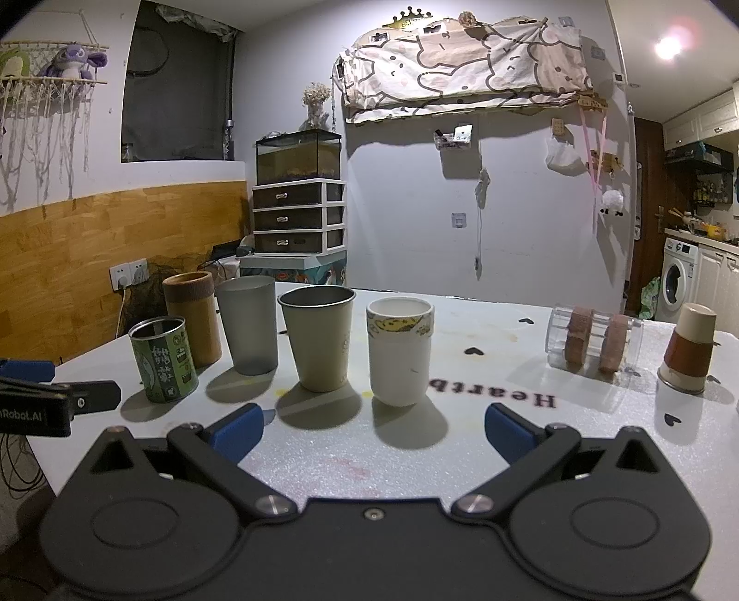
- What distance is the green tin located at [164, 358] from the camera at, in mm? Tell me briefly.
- Around 322 millimeters.
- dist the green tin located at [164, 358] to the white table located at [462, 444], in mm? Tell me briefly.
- Roughly 317 millimeters.
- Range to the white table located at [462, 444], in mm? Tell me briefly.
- It's about 280 millimeters away.
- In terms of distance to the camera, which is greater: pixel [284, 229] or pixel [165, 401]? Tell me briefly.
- It would be pixel [284, 229].
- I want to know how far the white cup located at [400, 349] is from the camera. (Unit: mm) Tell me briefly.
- About 306 millimeters.
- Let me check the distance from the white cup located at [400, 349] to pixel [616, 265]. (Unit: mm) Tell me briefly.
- 1119 millimeters or so.
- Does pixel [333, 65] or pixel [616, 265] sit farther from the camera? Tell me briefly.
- Pixel [333, 65].
